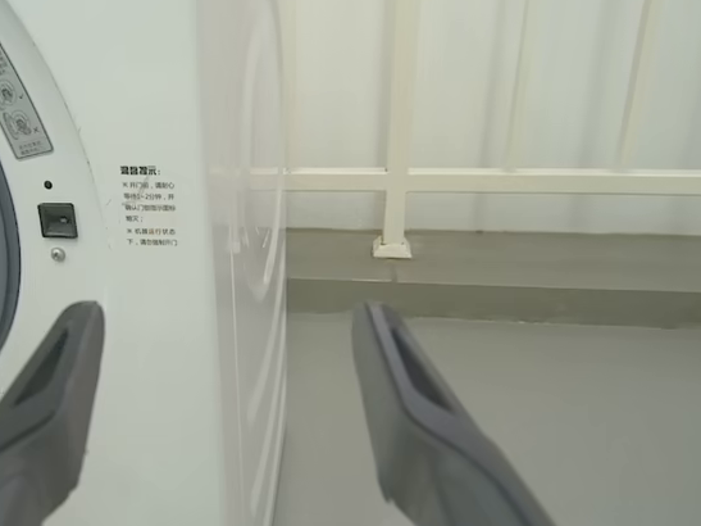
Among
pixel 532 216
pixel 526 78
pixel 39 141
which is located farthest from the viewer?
pixel 532 216

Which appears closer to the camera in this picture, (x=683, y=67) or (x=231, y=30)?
(x=231, y=30)

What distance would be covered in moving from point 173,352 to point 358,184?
99.4cm

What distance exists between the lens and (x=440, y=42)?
4.251 ft

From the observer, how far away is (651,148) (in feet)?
4.504

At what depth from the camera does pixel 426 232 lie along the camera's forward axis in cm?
149.8

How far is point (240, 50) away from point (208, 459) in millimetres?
269

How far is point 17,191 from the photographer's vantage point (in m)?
0.347

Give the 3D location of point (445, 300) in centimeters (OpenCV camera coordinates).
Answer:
(17.2, 7.3, 127.5)

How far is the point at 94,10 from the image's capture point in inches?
11.51

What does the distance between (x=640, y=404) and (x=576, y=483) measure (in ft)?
0.765

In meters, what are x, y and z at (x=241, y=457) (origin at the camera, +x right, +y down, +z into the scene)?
(-0.079, 0.141, 0.446)

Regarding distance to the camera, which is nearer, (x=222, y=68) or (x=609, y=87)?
(x=222, y=68)

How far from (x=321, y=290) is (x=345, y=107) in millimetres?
380

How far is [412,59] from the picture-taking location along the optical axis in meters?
1.198

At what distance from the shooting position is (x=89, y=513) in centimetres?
42.0

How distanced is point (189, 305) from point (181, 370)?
46mm

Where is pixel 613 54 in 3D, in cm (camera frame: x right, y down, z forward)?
(47.9, -39.1, 130.8)

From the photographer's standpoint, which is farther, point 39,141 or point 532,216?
point 532,216

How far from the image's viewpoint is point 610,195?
4.837 feet

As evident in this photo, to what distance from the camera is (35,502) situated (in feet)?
0.234

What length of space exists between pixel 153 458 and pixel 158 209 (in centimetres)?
17.6

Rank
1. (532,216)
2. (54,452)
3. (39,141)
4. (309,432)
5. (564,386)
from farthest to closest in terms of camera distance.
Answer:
(532,216)
(564,386)
(309,432)
(39,141)
(54,452)
